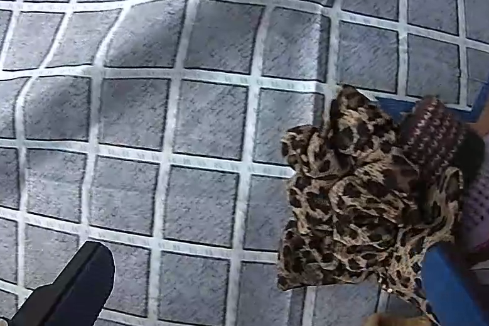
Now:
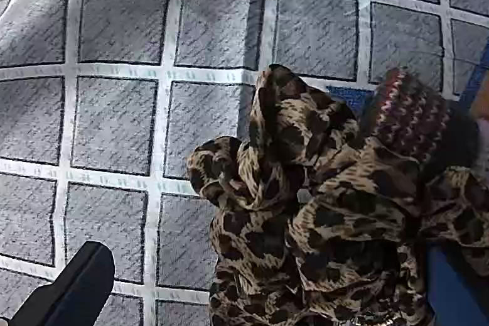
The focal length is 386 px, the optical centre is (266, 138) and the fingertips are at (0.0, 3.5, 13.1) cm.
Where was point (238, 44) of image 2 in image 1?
[312, 62]
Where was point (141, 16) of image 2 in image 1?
[237, 35]
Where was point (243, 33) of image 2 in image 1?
[316, 54]
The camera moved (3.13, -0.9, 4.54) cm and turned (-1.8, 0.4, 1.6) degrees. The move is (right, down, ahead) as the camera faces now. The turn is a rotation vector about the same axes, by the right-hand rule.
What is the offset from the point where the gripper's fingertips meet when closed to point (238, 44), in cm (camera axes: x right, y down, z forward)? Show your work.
In image 1: (312, 62)
Lens distortion: small
Without the rotation = (312, 62) rotated by (1.8, -0.4, -1.6) degrees = (307, 48)
Shift in x = 307 - 238 = 69 px
Pixels from centre = 307 - 266 = 41 px
Depth = (focal length * move right - pixels from centre * move ahead) / shift = (386 * 3.13 - 41 * 4.54) / 69 = (1208.18 - 186.14) / 69 = 1022.04 / 69 = 14.8 cm
Right of the camera = (x - centre x) * depth / focal length = (238 - 266) * 14.8 / 386 = -1.1 cm
Down from the camera = (y - centre y) * depth / focal length = (44 - 138) * 14.8 / 386 = -3.6 cm
Offset = (right, down, depth) - fingertips = (-1.1, -3.6, 14.8) - (0.0, 3.5, 13.1) = (-1.1, -7.1, 1.7) cm
Would the fingertips close on that exact spot? no
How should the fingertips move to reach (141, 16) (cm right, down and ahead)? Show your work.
In image 1: (237, 35)
Lens distortion: too large to triangulate
Estimated depth: about 13.7 cm
Right of the camera: about -4.8 cm
Down from the camera: about -4.7 cm
Offset = (right, down, depth) - fingertips = (-4.8, -4.7, 13.7) - (0.0, 3.5, 13.1) = (-4.8, -8.2, 0.6) cm
Would the fingertips close on that exact spot? no
